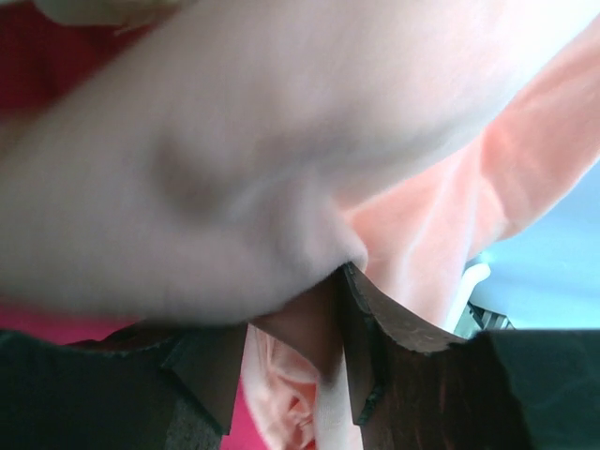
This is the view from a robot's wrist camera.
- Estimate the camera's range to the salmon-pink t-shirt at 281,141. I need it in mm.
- 92 millimetres
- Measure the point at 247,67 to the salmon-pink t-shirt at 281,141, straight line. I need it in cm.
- 1.9 centimetres
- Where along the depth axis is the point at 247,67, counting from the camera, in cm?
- 8.6 centimetres
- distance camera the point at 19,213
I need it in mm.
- 76 millimetres
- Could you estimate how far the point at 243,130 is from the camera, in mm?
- 87 millimetres
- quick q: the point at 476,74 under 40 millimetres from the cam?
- no
